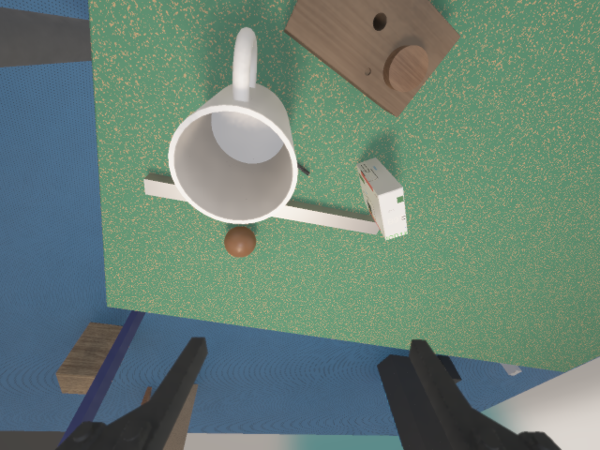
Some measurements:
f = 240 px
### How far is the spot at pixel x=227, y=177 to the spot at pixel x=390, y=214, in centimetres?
15.8

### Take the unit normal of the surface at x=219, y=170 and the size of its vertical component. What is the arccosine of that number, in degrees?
90

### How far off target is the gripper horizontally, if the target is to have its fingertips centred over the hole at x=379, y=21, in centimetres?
14.2

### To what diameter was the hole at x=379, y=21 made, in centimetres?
1.0

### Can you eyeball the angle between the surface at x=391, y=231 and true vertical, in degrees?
90

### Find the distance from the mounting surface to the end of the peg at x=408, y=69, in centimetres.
1.3

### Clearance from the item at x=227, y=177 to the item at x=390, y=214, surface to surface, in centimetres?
8.4

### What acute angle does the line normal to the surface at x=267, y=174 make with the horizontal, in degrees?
0

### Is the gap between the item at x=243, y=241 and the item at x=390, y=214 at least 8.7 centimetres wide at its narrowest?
Yes

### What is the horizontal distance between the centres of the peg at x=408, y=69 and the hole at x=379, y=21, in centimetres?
3.8

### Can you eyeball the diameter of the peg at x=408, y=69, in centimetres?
3.0

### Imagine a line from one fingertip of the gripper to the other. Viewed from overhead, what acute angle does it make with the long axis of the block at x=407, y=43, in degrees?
33

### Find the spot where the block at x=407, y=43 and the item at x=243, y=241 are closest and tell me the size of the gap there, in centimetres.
19.2

